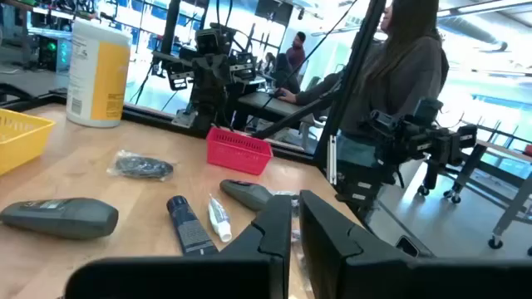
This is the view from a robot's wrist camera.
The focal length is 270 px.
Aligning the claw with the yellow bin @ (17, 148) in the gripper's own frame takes 35.0 cm to the left and 6.2 cm down.
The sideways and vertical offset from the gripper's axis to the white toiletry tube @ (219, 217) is 8.2 cm to the left and 16.6 cm down.
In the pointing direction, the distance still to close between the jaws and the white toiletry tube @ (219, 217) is 23.7 cm.
